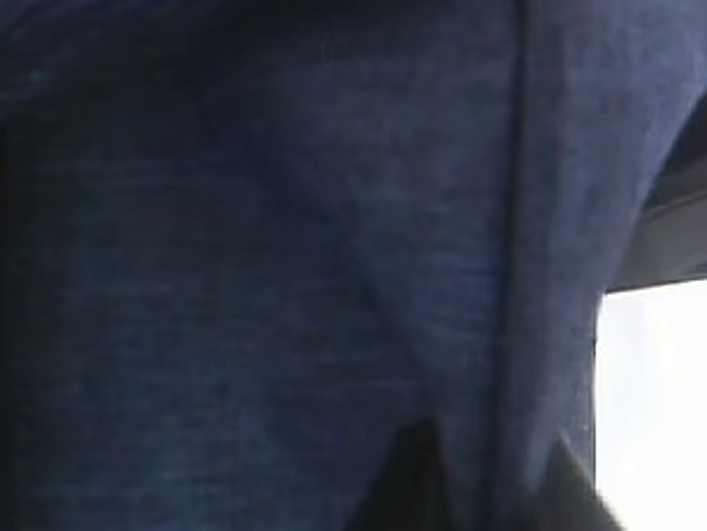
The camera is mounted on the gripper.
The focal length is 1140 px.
> Depth to the point at [420, 117], please. Reply in plain English.
The point at [420, 117] appears at a camera distance of 0.104 m.
> what is the distance from camera to the point at [675, 307] minus the distance to the point at [133, 156]
Reply in plain English.
How much farther the point at [675, 307] is than the point at [133, 156] from the camera: 0.285 m.
> Find the depth of the point at [38, 66]. Reply in plain English.
The point at [38, 66] is at a depth of 0.115 m.
> What depth would a depth sensor at the camera report for the point at [290, 28]? Reply in plain English.
The point at [290, 28] has a depth from the camera of 0.111 m.
> What is the distance between the camera and the point at [388, 342]? Reply in plain English.
In camera coordinates, the point at [388, 342] has a depth of 0.114 m.
